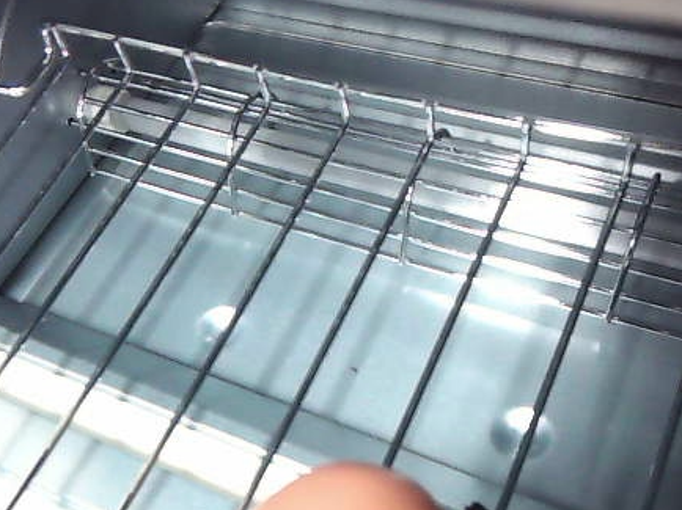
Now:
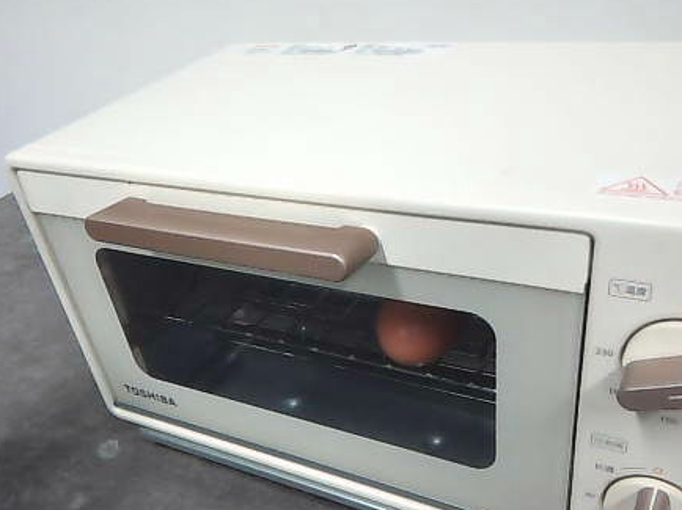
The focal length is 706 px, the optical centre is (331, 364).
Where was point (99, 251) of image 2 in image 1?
out of view
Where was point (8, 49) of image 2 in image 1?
out of view
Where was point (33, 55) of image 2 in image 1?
out of view
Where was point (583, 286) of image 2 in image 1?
out of view
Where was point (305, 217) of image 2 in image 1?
out of view
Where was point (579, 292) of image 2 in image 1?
out of view
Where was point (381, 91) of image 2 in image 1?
out of view
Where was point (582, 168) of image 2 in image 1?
out of view
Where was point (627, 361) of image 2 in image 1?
out of view
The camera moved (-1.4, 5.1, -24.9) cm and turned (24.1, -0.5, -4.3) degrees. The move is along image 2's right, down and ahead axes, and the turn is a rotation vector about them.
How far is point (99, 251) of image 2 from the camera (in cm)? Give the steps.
In image 1: out of view, so can't triangulate
Estimated depth ≈ 38.3 cm
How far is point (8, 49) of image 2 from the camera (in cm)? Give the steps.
In image 1: out of view, so can't triangulate
Estimated depth ≈ 89.0 cm
